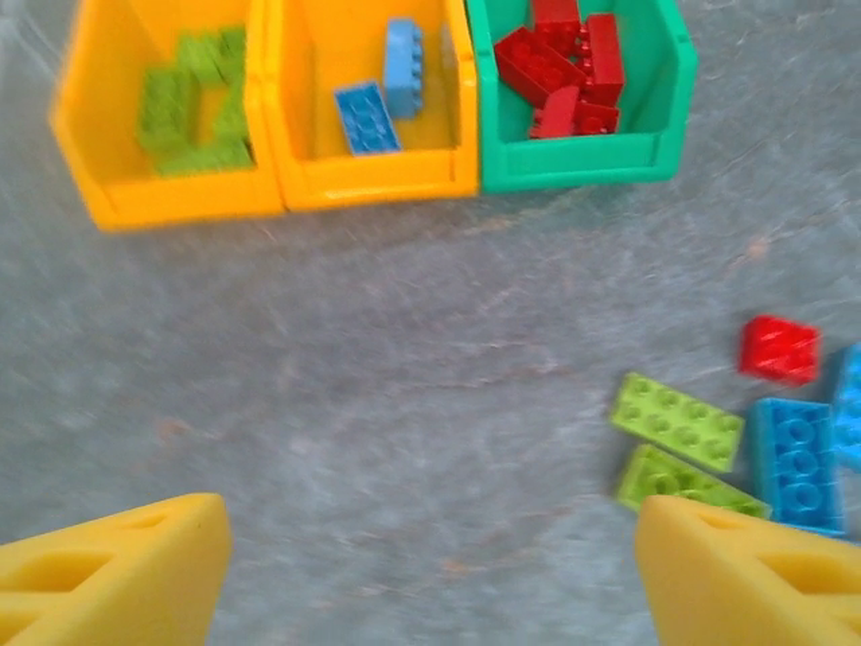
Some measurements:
Should someone behind the camera, looking the same way, grab the lime green studded plastic brick located at (653, 411) with their right or left hand if they want to reach across their body?
left
If someone meant to list the small light blue lego located at (405, 54) and the long light blue lego located at (790, 431) from left to right but mistakenly went right to left, which would they name first, the small light blue lego located at (405, 54) or the long light blue lego located at (790, 431)?
the long light blue lego
If a sideways scanning beam hits the long light blue lego located at (790, 431) after the lime green studded plastic brick located at (653, 411), is it travelling toward the right or left?
right
